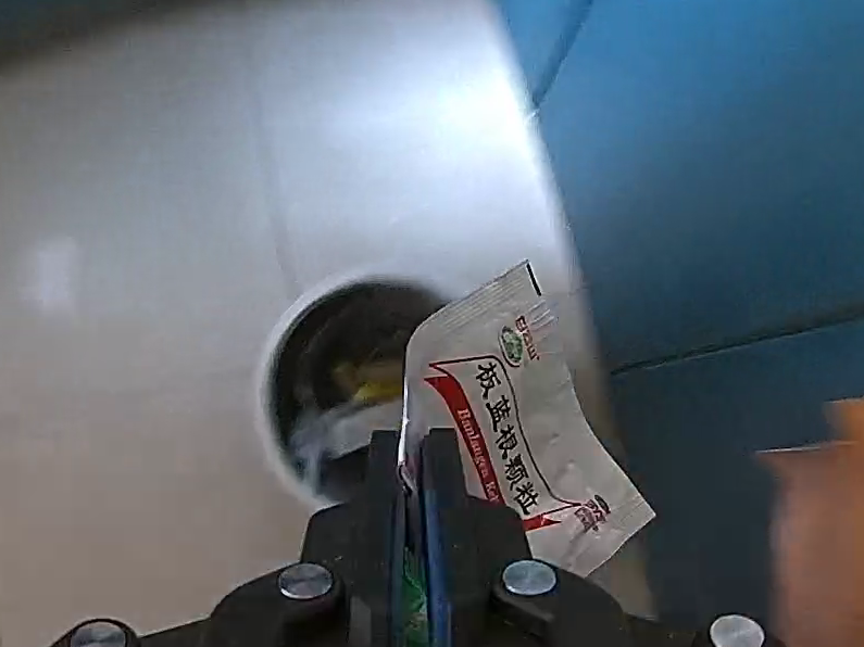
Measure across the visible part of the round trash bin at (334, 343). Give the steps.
True size ≈ 22.5 cm
Edge pixels: (291, 489), (376, 275)
Apparent size = √((376 − 291)² + (489 − 275)²) = 230 px
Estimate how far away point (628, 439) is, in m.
0.709
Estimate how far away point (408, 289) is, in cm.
64.8
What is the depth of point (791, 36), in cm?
30.2
